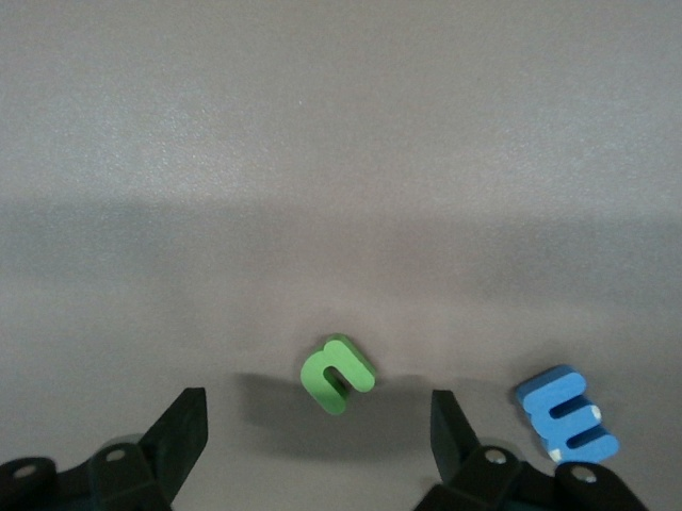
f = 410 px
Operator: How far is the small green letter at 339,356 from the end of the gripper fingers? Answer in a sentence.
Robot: The distance from the fingertips to the small green letter at 339,356 is 3.0 cm.
